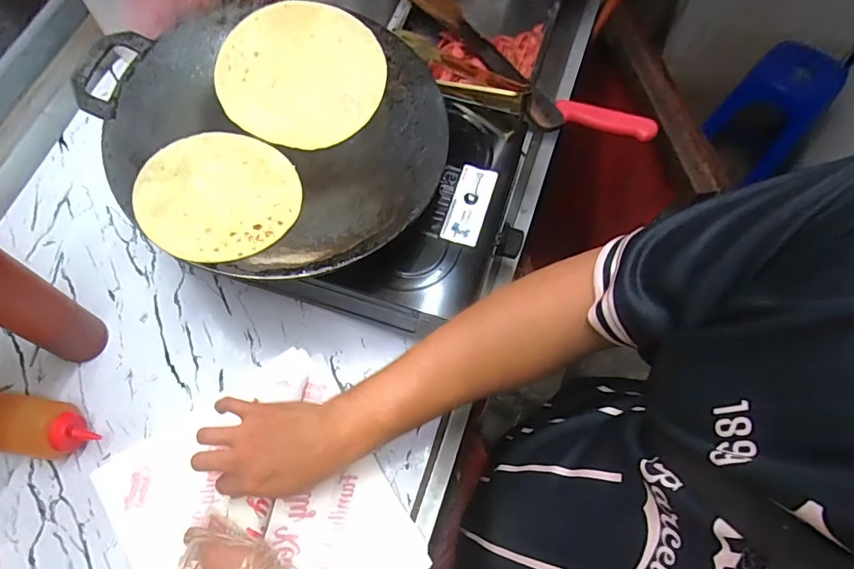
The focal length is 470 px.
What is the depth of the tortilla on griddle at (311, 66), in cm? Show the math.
Edge pixels: (213, 75), (388, 75)
Actual span: about 18.9 cm
Span in the image = 388 - 213 = 175 px
Distance = focal length * actual span / span in the image = 470 * 18.9 / 175 = 50.8 cm
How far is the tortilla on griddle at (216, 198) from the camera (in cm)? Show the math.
Edge pixels: (131, 198), (302, 198)
Actual span: about 16.5 cm
Span in the image = 302 - 131 = 171 px
Distance = focal length * actual span / span in the image = 470 * 16.5 / 171 = 45.4 cm
